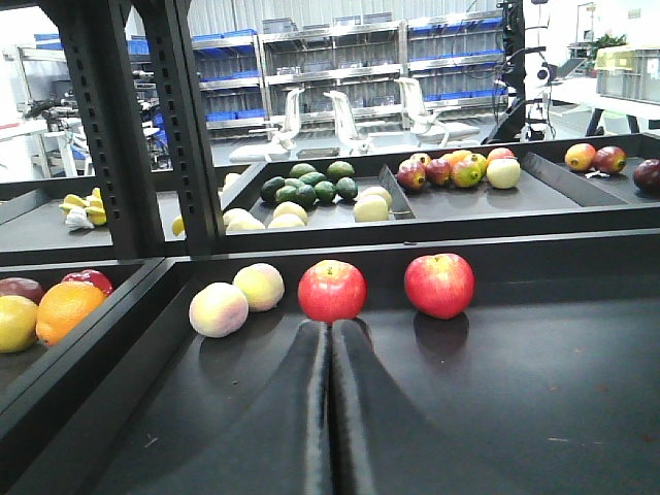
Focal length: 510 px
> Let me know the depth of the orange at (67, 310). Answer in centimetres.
I'd estimate 72.6 centimetres.
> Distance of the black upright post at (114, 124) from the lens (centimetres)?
Maybe 84.9 centimetres.
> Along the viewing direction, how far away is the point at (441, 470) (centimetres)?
The depth is 6.3 centimetres.
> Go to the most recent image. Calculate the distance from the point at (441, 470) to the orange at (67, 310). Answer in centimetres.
76.7 centimetres or so.
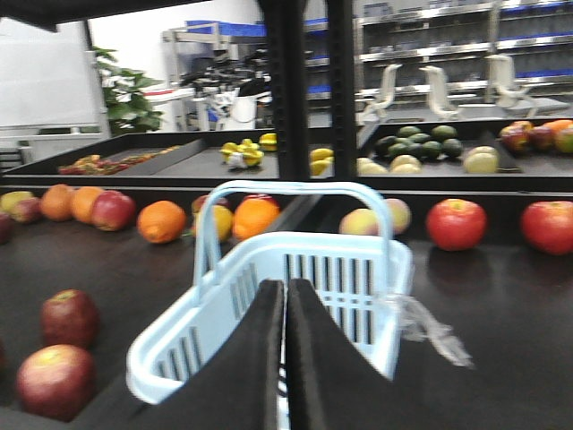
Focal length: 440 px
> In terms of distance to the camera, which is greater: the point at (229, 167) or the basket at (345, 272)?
The point at (229, 167) is the farther one.
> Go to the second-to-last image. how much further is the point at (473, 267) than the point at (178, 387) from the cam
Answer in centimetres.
Depth difference is 18.4 centimetres.
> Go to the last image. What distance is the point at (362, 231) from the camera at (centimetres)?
I'd say 80.0 centimetres.
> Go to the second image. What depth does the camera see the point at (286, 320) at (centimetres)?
About 9.9 centimetres from the camera.
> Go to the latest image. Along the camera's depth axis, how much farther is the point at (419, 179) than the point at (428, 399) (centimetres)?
Something like 53.0 centimetres.
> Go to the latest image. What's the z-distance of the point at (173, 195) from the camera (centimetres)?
Depth: 112.2 centimetres.
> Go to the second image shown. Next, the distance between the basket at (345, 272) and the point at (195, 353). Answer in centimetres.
Just about 19.5 centimetres.
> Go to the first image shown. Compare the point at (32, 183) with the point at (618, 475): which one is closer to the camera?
It's the point at (618, 475).
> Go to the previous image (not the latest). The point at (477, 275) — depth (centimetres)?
Depth: 82.3 centimetres.
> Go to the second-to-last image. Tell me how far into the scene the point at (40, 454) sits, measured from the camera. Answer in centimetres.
50.8 centimetres or so.
